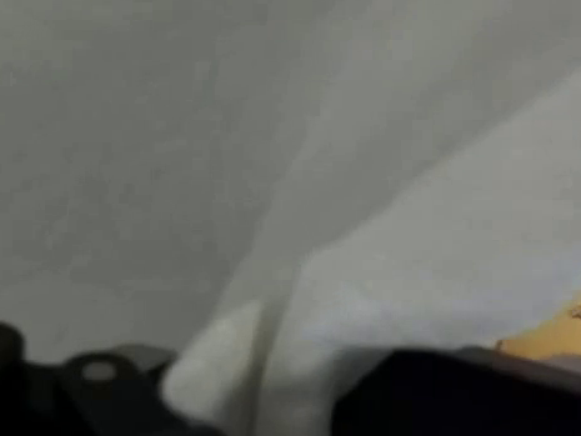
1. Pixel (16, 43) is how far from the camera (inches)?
Somewhere near 8.7 inches.
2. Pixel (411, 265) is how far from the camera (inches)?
Somewhere near 5.8 inches.
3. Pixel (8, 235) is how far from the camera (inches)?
Somewhere near 9.4 inches.
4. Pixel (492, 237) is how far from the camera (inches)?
Somewhere near 5.9 inches.
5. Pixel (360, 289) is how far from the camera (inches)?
Somewhere near 5.7 inches.
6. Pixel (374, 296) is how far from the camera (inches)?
Somewhere near 5.7 inches.
